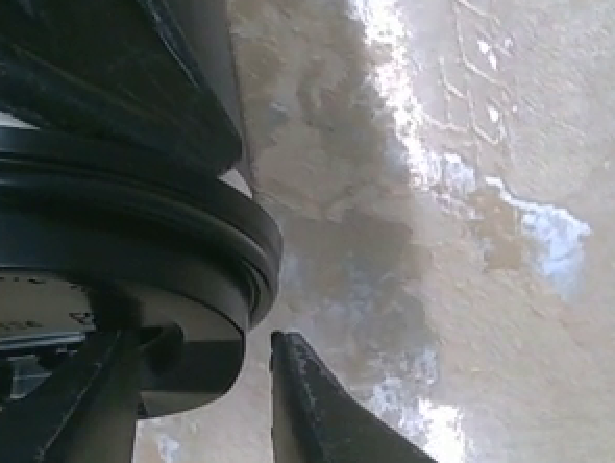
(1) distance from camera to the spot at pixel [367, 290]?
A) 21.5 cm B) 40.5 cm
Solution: A)
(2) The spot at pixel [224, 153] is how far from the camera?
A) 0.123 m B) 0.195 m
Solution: A)
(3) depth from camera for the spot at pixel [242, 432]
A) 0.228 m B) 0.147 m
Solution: A)
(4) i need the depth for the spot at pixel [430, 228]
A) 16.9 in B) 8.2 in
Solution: B)
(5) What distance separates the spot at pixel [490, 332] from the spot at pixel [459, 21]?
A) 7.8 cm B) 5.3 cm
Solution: A)
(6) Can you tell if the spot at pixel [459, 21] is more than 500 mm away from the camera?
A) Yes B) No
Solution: B)
